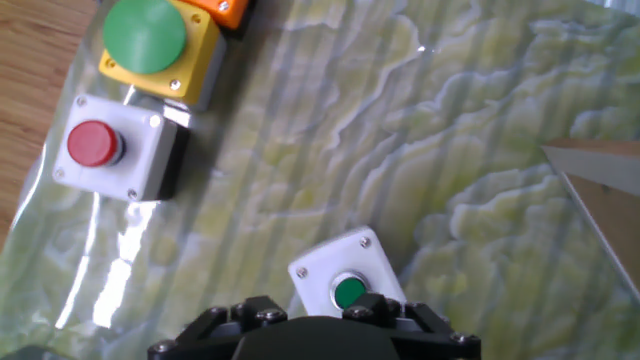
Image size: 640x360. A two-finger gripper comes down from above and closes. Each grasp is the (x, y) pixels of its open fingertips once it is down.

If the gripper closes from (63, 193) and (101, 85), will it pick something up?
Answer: Yes

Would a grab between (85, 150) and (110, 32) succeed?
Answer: No

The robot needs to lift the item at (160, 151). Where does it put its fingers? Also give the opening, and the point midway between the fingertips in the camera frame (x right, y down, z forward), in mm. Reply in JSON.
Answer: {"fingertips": [[101, 200], [127, 95]], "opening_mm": 81, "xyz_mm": [-156, -20, 339]}

